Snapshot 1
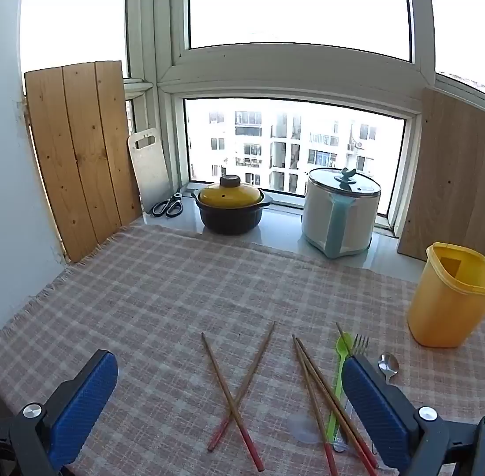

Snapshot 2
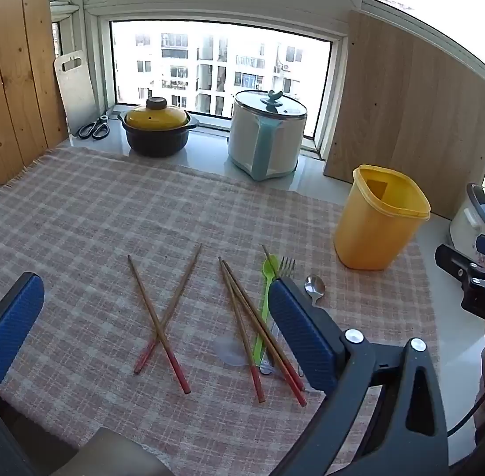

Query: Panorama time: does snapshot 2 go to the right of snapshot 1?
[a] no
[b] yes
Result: b
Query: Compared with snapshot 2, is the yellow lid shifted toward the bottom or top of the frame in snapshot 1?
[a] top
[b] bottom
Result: b
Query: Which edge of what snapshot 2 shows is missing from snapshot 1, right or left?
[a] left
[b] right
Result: b
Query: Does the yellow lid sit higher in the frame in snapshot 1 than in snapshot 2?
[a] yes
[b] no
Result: b
